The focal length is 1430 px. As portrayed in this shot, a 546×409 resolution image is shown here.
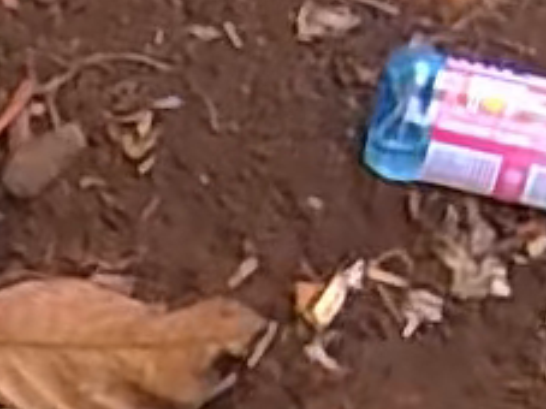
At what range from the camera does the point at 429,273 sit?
67.8 centimetres

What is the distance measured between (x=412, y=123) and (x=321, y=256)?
0.261ft

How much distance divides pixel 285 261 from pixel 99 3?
201mm

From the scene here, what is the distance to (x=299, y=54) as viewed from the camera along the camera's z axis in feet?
2.555

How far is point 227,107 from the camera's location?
74.3 cm

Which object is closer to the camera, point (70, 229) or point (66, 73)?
point (70, 229)

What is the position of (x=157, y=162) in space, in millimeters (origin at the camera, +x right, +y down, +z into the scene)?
(-57, -21, 705)

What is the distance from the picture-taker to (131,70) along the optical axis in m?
0.746

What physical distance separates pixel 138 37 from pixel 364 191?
6.02 inches

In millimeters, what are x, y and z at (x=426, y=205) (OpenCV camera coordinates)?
(76, 1, 705)

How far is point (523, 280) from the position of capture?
0.688 m

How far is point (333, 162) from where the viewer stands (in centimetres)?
72.0

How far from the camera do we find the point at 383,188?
70.8cm

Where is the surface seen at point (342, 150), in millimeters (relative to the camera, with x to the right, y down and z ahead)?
(35, -27, 726)

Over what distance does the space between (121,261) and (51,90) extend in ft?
0.385

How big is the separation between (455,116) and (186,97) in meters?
0.143

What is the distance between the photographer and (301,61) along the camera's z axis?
0.776 metres

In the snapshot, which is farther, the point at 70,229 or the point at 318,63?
the point at 318,63

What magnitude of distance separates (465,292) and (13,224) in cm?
21.4

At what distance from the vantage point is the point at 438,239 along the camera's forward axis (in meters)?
0.693
